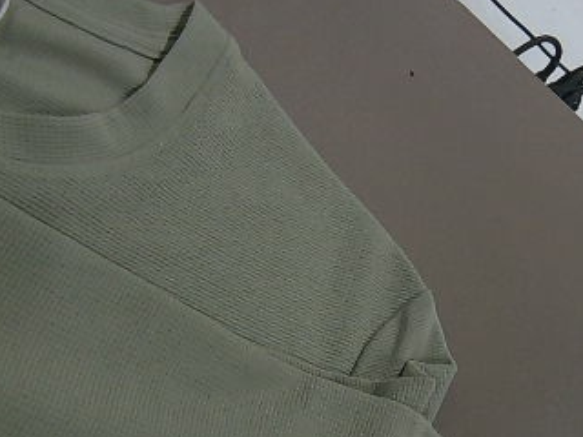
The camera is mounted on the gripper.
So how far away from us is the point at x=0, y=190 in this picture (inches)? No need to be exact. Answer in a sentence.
The z-distance from the camera to the point at x=0, y=190 is 12 in.
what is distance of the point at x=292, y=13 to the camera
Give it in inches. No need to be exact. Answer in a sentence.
Looking through the camera, the point at x=292, y=13 is about 17 in away.
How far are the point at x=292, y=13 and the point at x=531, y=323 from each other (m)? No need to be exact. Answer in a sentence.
The distance from the point at x=292, y=13 to the point at x=531, y=323 is 0.22 m.
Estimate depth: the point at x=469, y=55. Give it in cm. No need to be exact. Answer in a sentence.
In this image, the depth of the point at x=469, y=55 is roughly 52 cm.
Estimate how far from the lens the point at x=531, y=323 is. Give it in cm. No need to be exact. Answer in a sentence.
The point at x=531, y=323 has a depth from the camera of 48 cm.
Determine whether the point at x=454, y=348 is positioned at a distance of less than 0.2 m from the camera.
no
